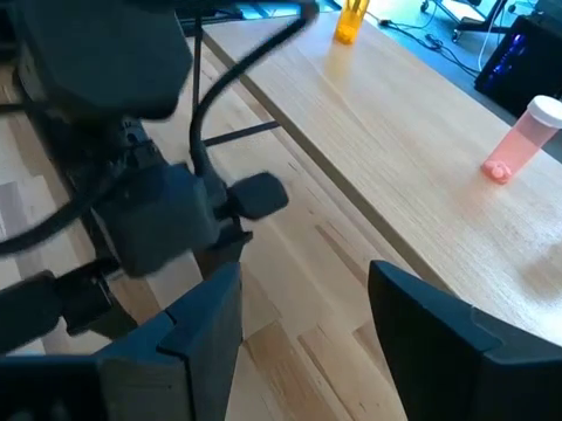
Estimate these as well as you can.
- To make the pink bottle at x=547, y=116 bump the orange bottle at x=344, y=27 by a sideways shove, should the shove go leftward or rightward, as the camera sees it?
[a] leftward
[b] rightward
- [a] leftward
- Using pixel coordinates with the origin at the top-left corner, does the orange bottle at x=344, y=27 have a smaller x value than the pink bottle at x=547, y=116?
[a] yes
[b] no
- [a] yes
